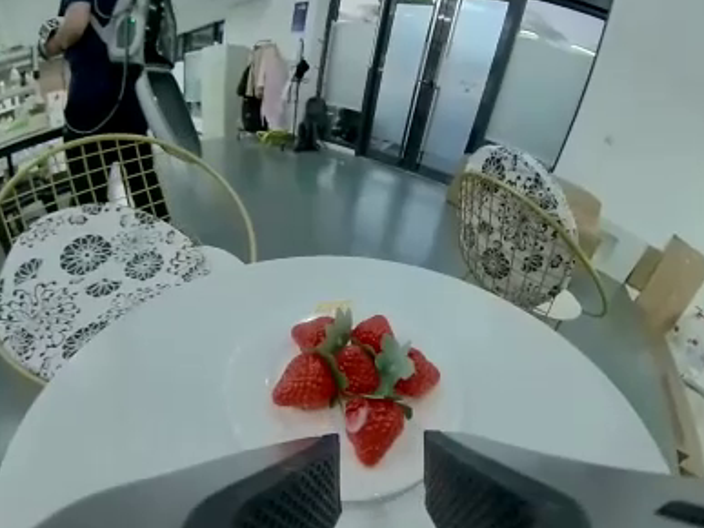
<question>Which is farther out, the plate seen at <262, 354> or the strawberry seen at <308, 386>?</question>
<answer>The plate lies farther out.</answer>
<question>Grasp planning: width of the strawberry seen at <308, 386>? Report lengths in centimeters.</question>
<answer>Looks like 3.1 centimeters.</answer>
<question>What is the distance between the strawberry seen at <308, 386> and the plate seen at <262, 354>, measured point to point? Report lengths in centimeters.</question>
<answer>roughly 5.3 centimeters</answer>
